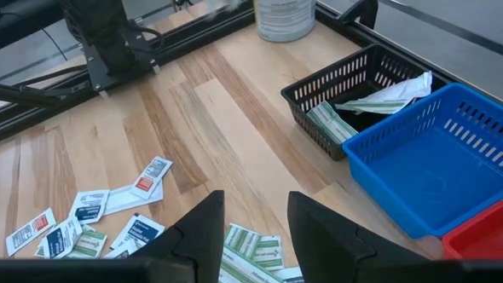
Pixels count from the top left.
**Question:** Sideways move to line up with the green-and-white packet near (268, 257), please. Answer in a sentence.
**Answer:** Seen from the wrist camera, the green-and-white packet near (268, 257) is offset from the fingertips by 1.1 inches to the right.

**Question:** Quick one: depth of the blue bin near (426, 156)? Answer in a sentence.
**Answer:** From the lens, the blue bin near (426, 156) is about 12.2 inches away.

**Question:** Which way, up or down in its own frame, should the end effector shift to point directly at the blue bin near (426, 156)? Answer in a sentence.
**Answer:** For pointing at the blue bin near (426, 156), the required vertical shift in the gripper's frame is down.

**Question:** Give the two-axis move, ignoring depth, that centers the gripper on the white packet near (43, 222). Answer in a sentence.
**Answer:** Aligning the claw with the white packet near (43, 222) in the tool frame takes 10.3 inches to the left and 6.2 inches down.

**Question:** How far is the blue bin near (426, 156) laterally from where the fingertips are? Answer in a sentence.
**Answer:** The arm's lateral step to align the jaws with the blue bin near (426, 156) is 8.3 inches to the right.

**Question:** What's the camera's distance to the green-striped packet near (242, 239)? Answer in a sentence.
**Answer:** From the lens, the green-striped packet near (242, 239) is about 11.8 inches away.

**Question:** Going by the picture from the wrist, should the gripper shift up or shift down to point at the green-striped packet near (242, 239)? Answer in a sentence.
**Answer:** Judging by the wrist camera, the tool tip reaches alignment with the green-striped packet near (242, 239) by moving down.

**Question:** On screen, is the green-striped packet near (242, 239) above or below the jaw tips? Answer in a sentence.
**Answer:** The green-striped packet near (242, 239) appears below the jaw tips in the photo.

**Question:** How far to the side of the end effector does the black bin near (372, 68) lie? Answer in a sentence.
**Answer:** Lining my fingers up with the black bin near (372, 68) takes a sideways move of 7.3 inches to the right.

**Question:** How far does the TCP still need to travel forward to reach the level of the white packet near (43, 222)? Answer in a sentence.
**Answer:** The along-axis distance from the fingertips to the white packet near (43, 222) works out to 8.4 inches.

